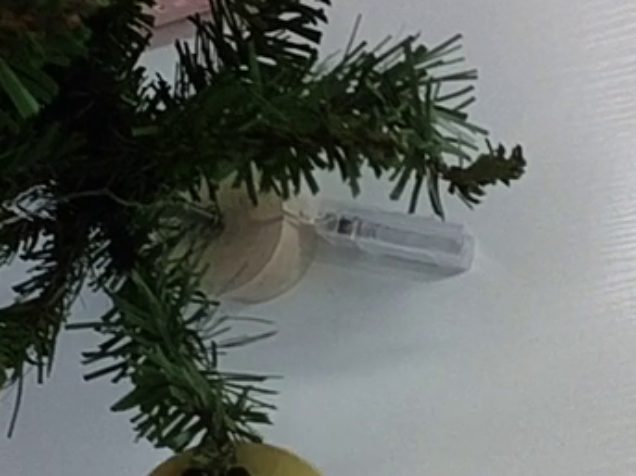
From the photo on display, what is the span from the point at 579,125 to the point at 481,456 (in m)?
0.172

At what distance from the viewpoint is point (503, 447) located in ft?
0.960

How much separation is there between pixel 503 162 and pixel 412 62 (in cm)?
3.0

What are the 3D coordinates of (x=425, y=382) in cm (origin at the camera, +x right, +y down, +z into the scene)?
(5.5, 7.3, 31.3)

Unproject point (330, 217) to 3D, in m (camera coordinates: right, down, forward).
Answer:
(0.006, -0.010, 0.319)

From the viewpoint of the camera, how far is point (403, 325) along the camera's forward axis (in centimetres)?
32.2

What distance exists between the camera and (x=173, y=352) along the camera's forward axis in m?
0.120

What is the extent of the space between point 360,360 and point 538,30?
0.661 feet

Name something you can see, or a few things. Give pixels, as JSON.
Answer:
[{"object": "clear little box", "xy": [390, 238]}]

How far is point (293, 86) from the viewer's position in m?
0.143

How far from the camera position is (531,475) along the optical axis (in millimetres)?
285

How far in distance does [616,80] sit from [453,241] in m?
0.126

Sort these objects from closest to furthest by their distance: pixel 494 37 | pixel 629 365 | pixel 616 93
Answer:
pixel 629 365
pixel 616 93
pixel 494 37

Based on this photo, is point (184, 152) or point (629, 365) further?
point (629, 365)

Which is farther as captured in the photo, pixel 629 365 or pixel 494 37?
pixel 494 37

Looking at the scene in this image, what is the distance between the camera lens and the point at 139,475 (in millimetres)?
359

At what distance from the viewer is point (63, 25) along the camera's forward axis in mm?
78

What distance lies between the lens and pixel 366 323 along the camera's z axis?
329mm
